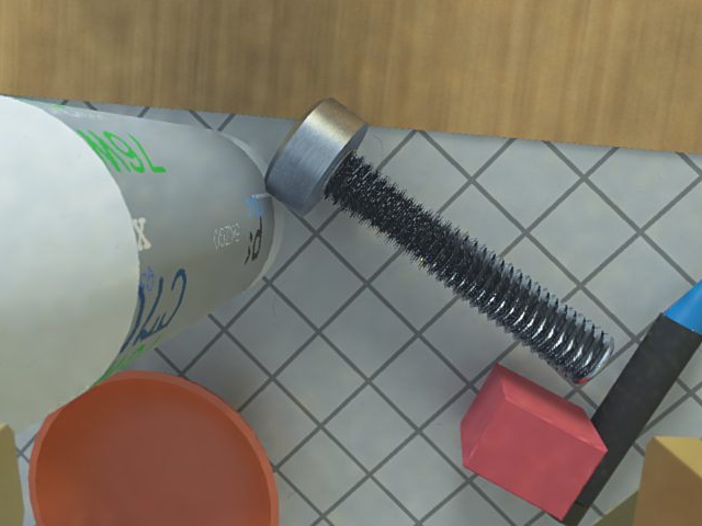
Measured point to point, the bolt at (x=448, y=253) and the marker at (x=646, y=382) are 7.8 cm apart.
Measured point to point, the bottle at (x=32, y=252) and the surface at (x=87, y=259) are 1.0 cm apart.
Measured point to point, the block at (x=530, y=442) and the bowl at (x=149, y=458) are 14.9 cm apart.
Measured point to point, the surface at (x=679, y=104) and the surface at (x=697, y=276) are 5.7 cm apart.
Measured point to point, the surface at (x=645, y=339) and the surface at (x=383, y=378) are 9.1 cm apart.
